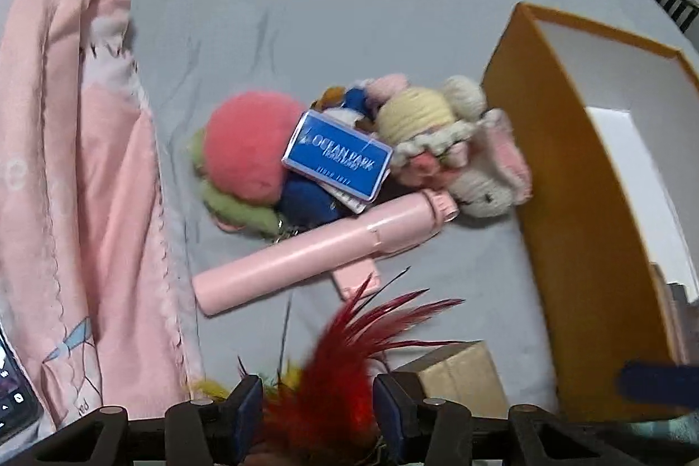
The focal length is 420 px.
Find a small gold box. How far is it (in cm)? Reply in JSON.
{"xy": [459, 372], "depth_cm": 20.7}
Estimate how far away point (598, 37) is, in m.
0.249
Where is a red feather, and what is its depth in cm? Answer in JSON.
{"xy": [329, 413], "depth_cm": 21.5}
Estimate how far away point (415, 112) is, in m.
0.235
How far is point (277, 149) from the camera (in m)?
0.236
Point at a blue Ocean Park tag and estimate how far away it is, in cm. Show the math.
Position in the image: (325, 150)
Endpoints: (293, 135), (383, 178)
Span in the image = √((383 - 293)² + (178 - 135)²) = 100 px
Physical span ≈ 5.9 cm
Depth = focal length × physical span / span in the image = 420 × 5.9 / 100 = 24.8 cm
